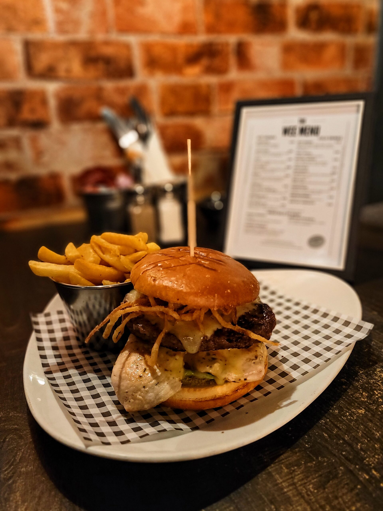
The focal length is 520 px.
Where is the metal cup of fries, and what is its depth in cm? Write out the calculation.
Pixel: (93, 278)
Opposite edges: (71, 320), (120, 234)
Size in the image = sqrt((120 - 71)^2 + (320 - 234)^2) = 99 px
Physical size ≈ 8.9 cm
Depth = focal length * physical size / size in the image = 520 * 8.9 / 99 = 46.7 cm
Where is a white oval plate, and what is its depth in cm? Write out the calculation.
Pixel: (228, 425)
Opposite edges: (56, 438), (360, 318)
Size in the image = sqrt((360 - 56)^2 + (438 - 318)^2) = 327 px
Physical size ≈ 24.5 cm
Depth = focal length * physical size / size in the image = 520 * 24.5 / 327 = 39.0 cm
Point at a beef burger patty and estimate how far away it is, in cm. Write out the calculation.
Pixel: (219, 337)
Opposite edges: (131, 332), (274, 325)
Size in the image = sqrt((274 - 131)^2 + (332 - 325)^2) = 143 px
Physical size ≈ 11.5 cm
Depth = focal length * physical size / size in the image = 520 * 11.5 / 143 = 41.8 cm
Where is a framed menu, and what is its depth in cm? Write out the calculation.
Pixel: (297, 181)
Opposite edges: (279, 265), (316, 96)
Size in the image = sqrt((316 - 279)^2 + (265 - 96)^2) = 173 px
Physical size ≈ 20.7 cm
Depth = focal length * physical size / size in the image = 520 * 20.7 / 173 = 62.2 cm
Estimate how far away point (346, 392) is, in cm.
41.2
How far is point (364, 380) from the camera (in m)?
0.425
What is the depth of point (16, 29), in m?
0.868
